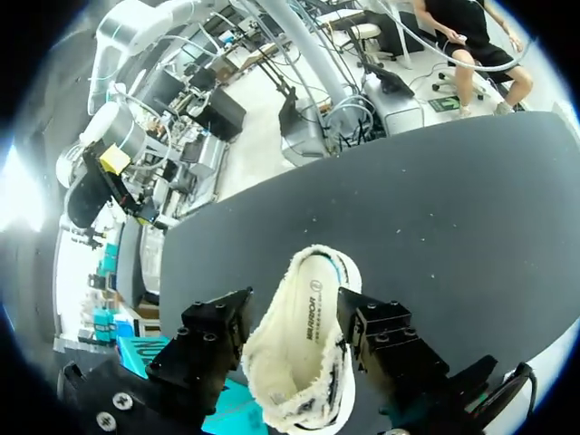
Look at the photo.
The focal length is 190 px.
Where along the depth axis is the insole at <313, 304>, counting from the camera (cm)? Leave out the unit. 16.5
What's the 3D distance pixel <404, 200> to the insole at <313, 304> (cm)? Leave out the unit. 15.6
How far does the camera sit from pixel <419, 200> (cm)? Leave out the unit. 19.0
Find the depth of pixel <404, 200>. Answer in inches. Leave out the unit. 7.9
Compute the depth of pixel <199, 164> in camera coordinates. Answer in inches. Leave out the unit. 65.0
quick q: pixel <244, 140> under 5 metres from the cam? yes
